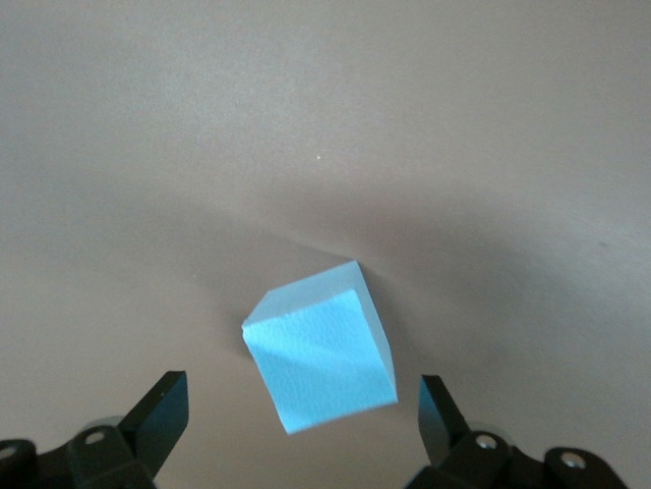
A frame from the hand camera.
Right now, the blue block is 25 millimeters from the gripper tips.
